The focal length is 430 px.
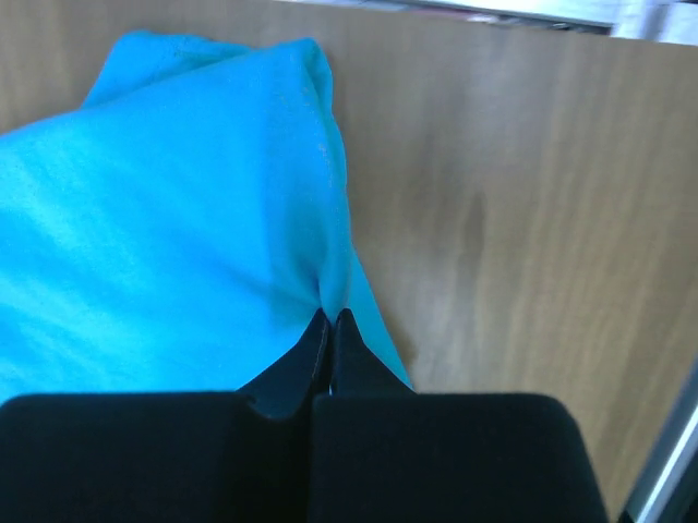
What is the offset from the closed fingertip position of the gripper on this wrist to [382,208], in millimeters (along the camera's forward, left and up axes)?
(25, -18, 42)

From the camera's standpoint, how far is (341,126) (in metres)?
0.161

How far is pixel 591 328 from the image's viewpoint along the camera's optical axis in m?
0.198

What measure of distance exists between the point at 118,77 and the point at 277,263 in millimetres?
85

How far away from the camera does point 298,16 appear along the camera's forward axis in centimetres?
14.7

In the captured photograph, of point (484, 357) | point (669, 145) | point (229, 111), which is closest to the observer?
point (229, 111)

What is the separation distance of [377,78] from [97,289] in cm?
13.6

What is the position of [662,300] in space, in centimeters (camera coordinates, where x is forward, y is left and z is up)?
(19.3, -14.1, -1.7)

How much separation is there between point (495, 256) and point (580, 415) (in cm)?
10.5

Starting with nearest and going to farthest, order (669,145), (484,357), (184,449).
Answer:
(184,449), (669,145), (484,357)

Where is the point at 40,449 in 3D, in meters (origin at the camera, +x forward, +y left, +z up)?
(0.032, 0.023, -0.014)

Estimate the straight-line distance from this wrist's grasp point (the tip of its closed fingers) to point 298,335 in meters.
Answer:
0.030

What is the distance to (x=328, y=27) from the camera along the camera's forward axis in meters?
0.148

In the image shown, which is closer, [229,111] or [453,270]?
[229,111]

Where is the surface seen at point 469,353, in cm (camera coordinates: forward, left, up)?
(20.2, -5.6, -4.3)

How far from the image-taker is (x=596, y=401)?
215 millimetres

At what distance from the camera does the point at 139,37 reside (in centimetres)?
14.3

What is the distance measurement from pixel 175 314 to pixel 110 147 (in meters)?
0.068

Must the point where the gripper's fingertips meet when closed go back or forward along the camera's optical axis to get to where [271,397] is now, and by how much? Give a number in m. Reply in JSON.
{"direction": "back", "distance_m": 0.072}

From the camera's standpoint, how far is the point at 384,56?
152 millimetres

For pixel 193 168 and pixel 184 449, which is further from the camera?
pixel 193 168

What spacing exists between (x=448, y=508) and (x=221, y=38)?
0.163m

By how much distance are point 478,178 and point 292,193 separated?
0.074m

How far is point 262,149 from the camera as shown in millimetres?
149

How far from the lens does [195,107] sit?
0.471 ft

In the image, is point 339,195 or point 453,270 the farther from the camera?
point 453,270

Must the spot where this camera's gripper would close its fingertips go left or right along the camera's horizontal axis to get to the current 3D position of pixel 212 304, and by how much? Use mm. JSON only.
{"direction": "left", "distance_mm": 50}
